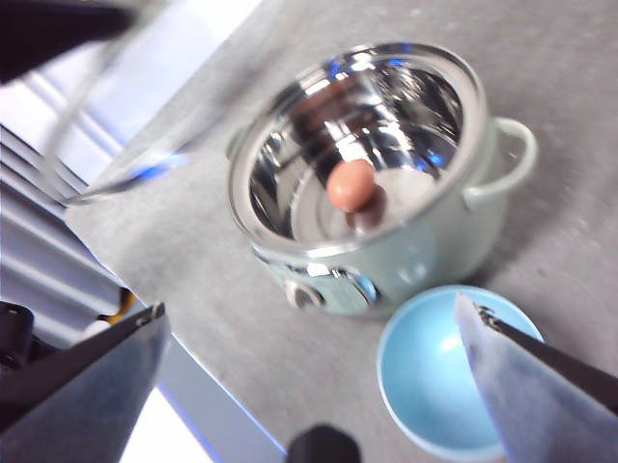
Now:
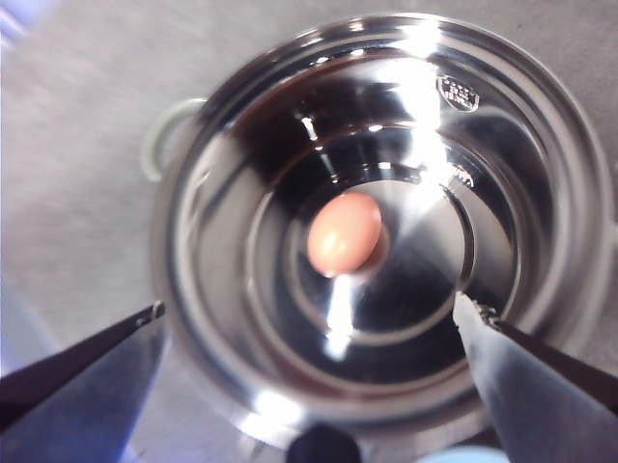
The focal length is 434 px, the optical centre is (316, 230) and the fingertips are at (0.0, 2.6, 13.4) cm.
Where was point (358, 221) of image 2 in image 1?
[356, 175]
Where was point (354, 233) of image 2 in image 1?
[354, 182]
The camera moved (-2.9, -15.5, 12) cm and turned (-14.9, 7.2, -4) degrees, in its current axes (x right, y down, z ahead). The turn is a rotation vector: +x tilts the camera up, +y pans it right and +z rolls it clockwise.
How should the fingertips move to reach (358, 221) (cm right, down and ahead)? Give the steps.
Match in image 1: (356, 175)
Lens distortion: small
Without the rotation = (356, 175) rotated by (14.9, -7.2, 4) degrees = (310, 55)
Disparity in y = 55 − 221 = -166 px
Pixels from centre = 55 − 230 = -175 px
Depth = (focal length × move down − pixels from centre × move ahead) ÷ disparity = (434 × (-15.5) − (-175) × 12) ÷ (-166) = (-6727 − (-2100)) ÷ (-166) = -4627 ÷ (-166) = 27.9 cm
Right of the camera = (x − centre x) × depth ÷ focal length = (358 − 316) × 27.9 ÷ 434 = 2.7 cm
Down from the camera = (y − centre y) × depth ÷ focal length = (221 − 230) × 27.9 ÷ 434 = -0.6 cm
From the fingertips = (right, down, depth) − fingertips = (2.7, -0.6, 27.9) − (0.0, 2.6, 13.4) = (2.7, -3.2, 14.5) cm
Between the fingers? no
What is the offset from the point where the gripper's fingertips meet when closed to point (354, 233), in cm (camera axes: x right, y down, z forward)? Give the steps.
Match in image 1: (354, 182)
Lens distortion: small
Without the rotation = (354, 182) rotated by (14.9, -7.2, 4) degrees = (307, 63)
Disparity in y = 63 − 233 = -170 px
Pixels from centre = 63 − 230 = -167 px
Depth = (focal length × move down − pixels from centre × move ahead) ÷ disparity = (434 × (-15.5) − (-167) × 12) ÷ (-170) = (-6727 − (-2004)) ÷ (-170) = -4723 ÷ (-170) = 27.8 cm
Right of the camera = (x − centre x) × depth ÷ focal length = (354 − 316) × 27.8 ÷ 434 = 2.4 cm
Down from the camera = (y − centre y) × depth ÷ focal length = (233 − 230) × 27.8 ÷ 434 = 0.2 cm
From the fingertips = (right, down, depth) − fingertips = (2.4, 0.2, 27.8) − (0.0, 2.6, 13.4) = (2.4, -2.4, 14.4) cm
Between the fingers? no
